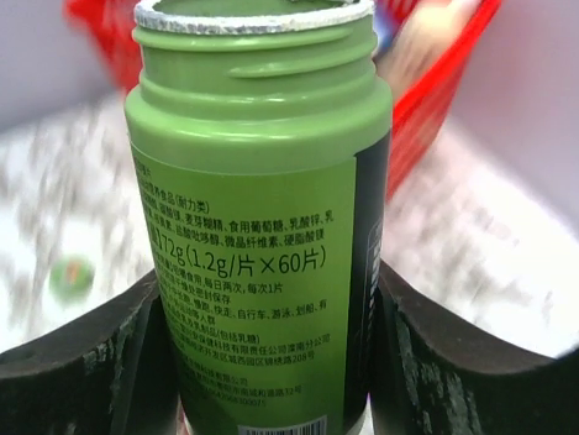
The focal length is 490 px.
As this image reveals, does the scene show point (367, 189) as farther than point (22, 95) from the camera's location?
No

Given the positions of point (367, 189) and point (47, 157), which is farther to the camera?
point (47, 157)

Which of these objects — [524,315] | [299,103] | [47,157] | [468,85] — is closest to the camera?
[299,103]

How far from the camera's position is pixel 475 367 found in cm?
6.1

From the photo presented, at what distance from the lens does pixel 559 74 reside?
0.547 metres

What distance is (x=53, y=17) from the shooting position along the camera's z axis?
0.730 metres

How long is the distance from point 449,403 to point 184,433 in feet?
1.649

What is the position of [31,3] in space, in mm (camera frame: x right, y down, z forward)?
(-381, -316, 702)

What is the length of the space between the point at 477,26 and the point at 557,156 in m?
0.224

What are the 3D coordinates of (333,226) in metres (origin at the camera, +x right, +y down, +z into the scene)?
(0.007, 0.002, 0.082)

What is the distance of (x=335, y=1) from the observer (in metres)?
0.089

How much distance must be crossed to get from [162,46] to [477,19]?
507 mm

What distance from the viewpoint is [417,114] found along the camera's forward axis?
48.9 centimetres

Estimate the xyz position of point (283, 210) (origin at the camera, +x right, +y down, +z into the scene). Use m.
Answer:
(-0.001, -0.001, 0.077)

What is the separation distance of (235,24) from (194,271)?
1.68 inches

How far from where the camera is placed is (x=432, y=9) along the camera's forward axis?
556 millimetres

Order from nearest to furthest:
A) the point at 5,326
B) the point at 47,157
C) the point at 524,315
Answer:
1. the point at 524,315
2. the point at 5,326
3. the point at 47,157

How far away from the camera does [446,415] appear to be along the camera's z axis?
0.063 metres

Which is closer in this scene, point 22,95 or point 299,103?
point 299,103

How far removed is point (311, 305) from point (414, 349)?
0.019 metres

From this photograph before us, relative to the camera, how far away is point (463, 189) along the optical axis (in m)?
0.666

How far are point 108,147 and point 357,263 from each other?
0.748 m

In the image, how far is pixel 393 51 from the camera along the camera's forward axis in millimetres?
595
